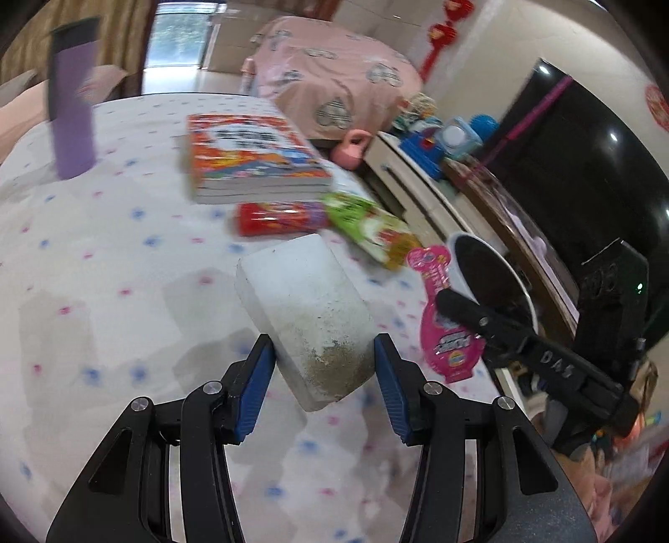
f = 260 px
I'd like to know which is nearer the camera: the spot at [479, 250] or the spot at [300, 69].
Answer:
The spot at [479, 250]
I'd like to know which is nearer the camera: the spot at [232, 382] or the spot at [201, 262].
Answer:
The spot at [232, 382]
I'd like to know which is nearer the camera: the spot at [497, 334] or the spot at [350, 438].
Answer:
The spot at [497, 334]
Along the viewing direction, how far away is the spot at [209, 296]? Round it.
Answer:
18 cm
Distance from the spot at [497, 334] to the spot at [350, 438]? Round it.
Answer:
12 cm
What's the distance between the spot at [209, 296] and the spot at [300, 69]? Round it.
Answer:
149 cm
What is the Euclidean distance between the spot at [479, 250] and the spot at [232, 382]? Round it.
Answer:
43 cm
